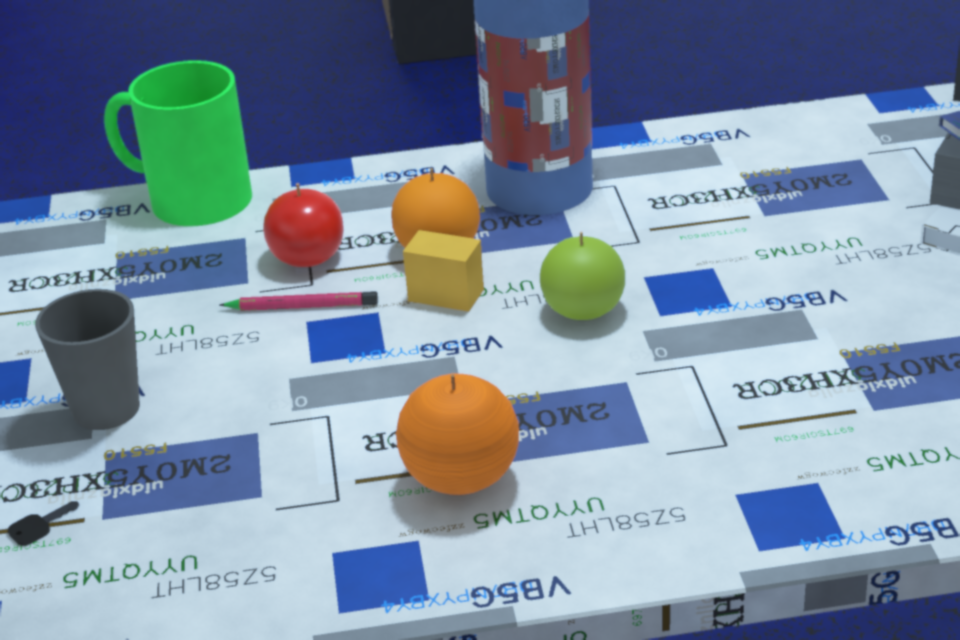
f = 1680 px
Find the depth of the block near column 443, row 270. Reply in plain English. Estimated at 1.23 m.
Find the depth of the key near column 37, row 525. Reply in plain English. Estimated at 1.07 m.
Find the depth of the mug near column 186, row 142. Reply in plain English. Estimated at 1.32 m.
